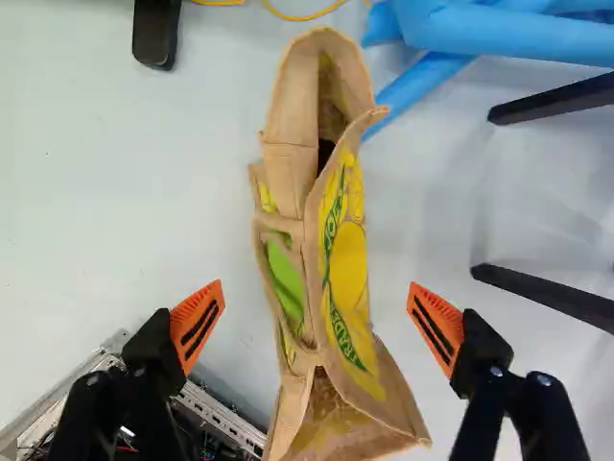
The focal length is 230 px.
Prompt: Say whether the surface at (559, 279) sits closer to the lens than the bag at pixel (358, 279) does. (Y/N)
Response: N.

